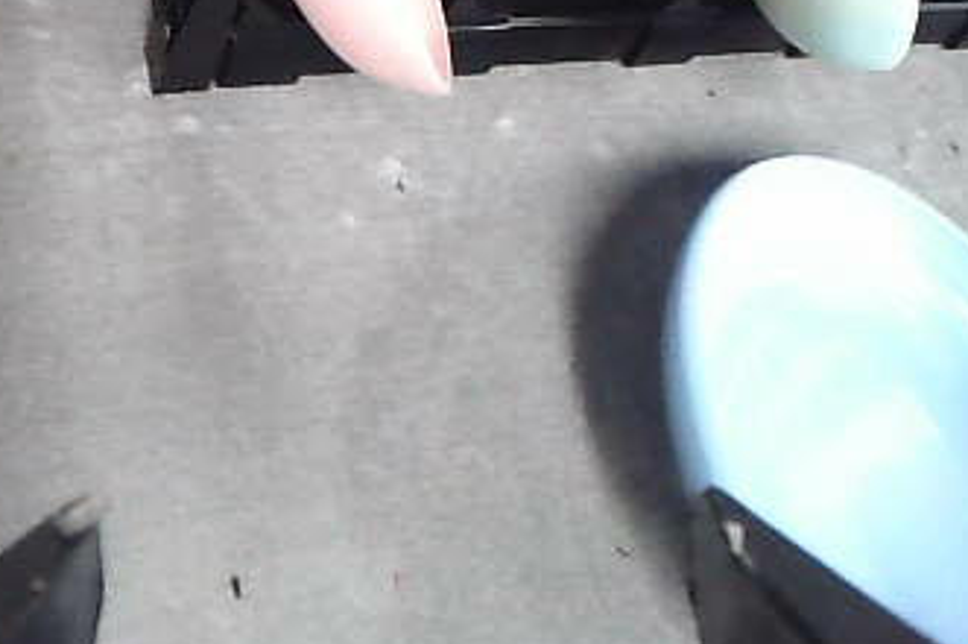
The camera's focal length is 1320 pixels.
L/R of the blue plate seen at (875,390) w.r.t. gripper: right
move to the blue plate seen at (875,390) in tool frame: right: 5.9 inches, then down: 5.1 inches, then forward: 10.8 inches
